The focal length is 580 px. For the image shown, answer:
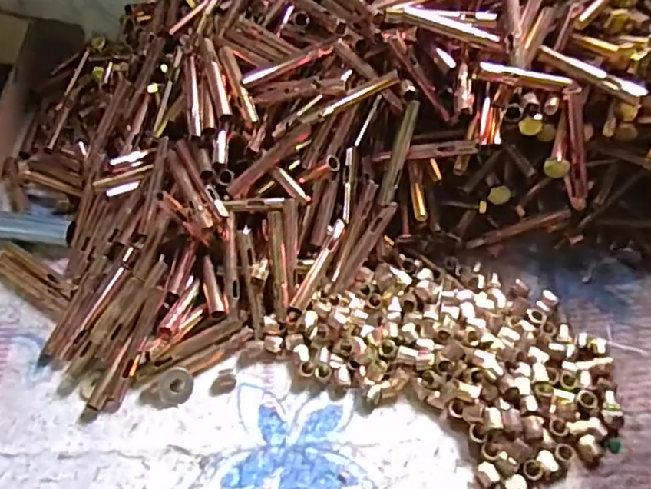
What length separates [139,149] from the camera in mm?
509

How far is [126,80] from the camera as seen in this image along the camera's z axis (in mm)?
512

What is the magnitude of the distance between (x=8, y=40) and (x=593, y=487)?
62.5cm

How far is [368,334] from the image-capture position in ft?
1.425

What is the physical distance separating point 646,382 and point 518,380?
3.74 inches

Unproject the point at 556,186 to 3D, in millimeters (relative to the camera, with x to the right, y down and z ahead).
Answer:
(191, -49, 492)

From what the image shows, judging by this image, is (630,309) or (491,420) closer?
(491,420)

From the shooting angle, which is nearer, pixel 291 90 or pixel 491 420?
pixel 491 420

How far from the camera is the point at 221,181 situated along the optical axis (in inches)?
18.12

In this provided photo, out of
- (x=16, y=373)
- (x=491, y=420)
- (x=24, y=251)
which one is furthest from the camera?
(x=24, y=251)

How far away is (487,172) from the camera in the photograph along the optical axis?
0.493m

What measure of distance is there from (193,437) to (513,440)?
0.210 meters

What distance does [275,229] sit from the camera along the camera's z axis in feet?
1.458

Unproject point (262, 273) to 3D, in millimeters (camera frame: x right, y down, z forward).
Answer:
(-48, 21, 432)

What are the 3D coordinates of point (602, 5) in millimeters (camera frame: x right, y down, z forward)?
(205, -179, 436)

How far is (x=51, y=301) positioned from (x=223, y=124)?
7.77 inches

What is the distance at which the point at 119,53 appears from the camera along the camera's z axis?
0.578 meters

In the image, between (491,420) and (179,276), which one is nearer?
(491,420)

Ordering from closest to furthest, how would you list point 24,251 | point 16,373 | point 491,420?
point 491,420 < point 16,373 < point 24,251

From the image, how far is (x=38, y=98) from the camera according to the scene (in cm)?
60.4

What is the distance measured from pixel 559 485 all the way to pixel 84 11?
683 mm

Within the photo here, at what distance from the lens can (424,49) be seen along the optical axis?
456 millimetres

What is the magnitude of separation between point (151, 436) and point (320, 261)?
0.175m
